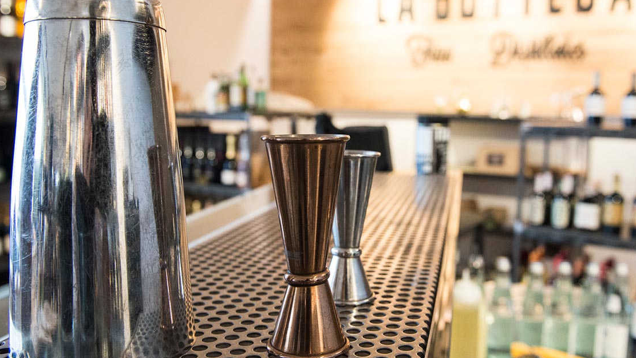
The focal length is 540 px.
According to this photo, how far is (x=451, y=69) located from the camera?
4488 mm

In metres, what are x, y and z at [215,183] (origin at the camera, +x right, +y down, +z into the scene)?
(-0.67, 0.03, 3.61)

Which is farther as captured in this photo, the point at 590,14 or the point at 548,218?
the point at 590,14

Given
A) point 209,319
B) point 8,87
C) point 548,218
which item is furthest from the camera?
point 8,87

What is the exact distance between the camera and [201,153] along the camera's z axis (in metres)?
3.62

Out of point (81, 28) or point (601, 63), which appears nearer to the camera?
point (81, 28)

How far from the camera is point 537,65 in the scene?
13.6 ft

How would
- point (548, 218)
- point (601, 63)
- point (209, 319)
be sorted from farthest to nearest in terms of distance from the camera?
point (601, 63), point (548, 218), point (209, 319)

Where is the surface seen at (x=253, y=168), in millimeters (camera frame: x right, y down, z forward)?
(-397, -67, 3358)

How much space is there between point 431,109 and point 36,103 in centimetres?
440

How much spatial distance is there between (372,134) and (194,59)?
3.57 metres

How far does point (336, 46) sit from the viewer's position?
5.04 metres

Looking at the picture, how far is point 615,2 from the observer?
3.88 meters

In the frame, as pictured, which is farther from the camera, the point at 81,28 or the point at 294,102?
the point at 294,102

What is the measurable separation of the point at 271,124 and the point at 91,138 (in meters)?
3.70

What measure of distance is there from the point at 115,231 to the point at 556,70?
4.31m

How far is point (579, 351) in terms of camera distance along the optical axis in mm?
1845

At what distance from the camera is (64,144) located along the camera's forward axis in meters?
0.36

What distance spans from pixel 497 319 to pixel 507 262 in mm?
334

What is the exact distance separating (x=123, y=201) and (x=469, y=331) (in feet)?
4.02

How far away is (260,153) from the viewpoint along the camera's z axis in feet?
11.4

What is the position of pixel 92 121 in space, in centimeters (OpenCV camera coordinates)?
(-15, -4, 36)

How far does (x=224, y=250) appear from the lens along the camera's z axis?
0.72 metres
